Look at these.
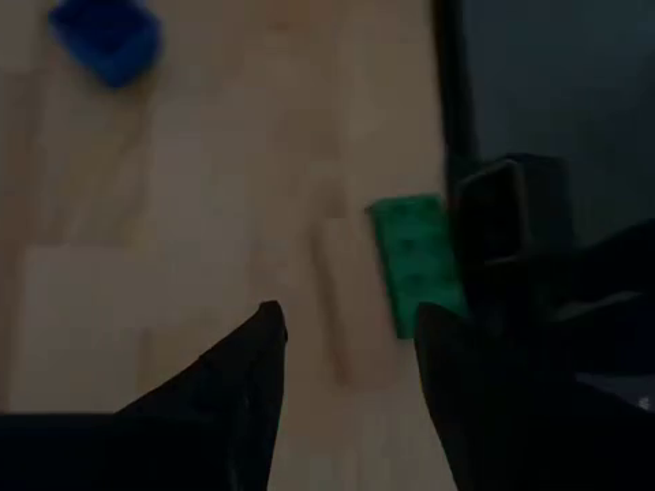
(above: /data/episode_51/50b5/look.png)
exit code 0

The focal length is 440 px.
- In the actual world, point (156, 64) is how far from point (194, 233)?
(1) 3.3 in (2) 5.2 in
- 1
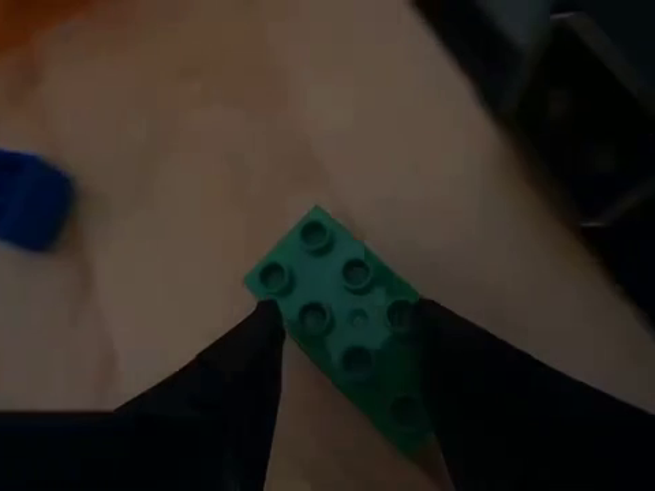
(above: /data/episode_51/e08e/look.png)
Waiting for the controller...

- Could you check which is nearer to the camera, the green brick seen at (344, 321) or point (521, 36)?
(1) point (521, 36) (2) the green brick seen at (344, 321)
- 2
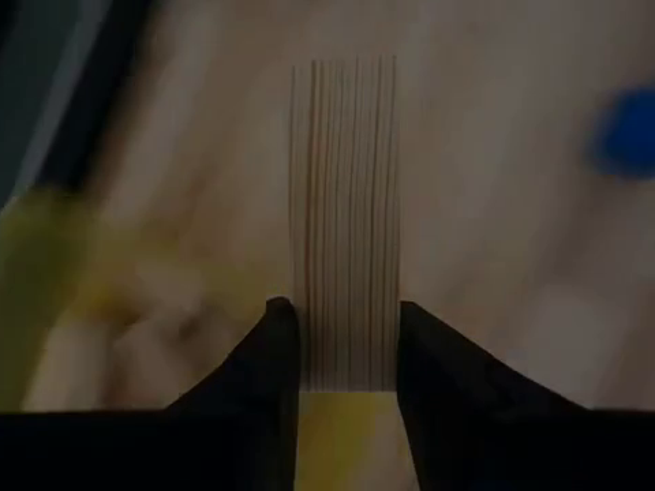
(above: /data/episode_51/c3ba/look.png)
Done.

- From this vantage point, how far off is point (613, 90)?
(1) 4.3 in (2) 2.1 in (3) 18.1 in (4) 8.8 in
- 4
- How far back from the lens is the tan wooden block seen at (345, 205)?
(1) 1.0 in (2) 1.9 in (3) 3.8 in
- 3
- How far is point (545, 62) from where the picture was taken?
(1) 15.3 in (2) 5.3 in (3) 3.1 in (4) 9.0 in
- 4
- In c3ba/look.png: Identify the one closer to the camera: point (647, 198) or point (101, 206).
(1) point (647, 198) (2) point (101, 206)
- 1
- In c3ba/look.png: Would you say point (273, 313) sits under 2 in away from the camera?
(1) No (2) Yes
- 1
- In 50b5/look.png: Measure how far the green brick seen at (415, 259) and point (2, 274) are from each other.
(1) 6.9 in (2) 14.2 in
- 1
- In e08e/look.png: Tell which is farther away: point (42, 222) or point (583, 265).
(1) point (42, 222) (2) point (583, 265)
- 1
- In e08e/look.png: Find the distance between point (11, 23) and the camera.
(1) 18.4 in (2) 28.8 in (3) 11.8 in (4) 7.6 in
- 4
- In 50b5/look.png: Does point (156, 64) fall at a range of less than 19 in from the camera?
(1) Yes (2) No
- 1
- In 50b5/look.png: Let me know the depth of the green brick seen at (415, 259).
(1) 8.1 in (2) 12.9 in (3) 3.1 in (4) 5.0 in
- 1
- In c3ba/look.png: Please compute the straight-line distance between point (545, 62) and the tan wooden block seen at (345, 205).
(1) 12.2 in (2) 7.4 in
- 2
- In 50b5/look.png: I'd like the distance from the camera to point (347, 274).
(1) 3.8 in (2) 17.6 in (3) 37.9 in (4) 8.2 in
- 4
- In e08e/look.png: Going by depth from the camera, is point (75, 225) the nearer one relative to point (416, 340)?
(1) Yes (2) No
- 2
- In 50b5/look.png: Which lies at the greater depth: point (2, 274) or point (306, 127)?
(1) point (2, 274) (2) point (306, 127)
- 2
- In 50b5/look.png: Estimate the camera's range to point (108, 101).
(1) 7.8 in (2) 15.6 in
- 1
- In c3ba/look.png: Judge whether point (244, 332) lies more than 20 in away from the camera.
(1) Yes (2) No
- 2
